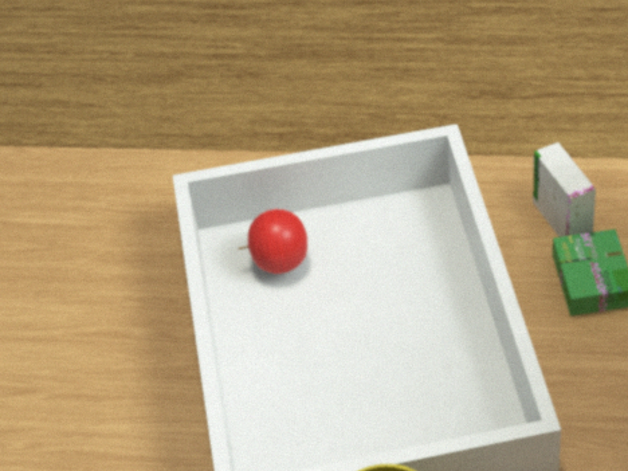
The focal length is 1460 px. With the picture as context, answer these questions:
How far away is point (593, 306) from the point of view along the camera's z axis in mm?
1425

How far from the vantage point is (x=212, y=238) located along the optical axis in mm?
1548

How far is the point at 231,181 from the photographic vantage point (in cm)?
151.5

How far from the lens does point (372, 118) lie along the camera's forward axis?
2.92 m

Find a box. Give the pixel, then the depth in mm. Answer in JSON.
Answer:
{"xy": [593, 273], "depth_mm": 1431}

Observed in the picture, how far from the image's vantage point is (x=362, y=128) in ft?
9.52

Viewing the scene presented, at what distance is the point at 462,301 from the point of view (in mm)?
1456

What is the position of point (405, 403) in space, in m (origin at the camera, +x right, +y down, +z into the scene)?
(0.087, 0.159, 1.378)

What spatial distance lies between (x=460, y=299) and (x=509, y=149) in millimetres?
1403

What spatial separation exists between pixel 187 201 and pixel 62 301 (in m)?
0.17

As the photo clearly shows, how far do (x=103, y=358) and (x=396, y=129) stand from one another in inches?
59.77

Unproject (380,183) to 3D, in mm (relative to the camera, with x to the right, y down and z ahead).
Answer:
(71, -56, 1552)

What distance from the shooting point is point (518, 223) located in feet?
5.00

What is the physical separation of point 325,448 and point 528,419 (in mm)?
190

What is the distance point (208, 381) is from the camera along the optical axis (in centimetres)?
132.9
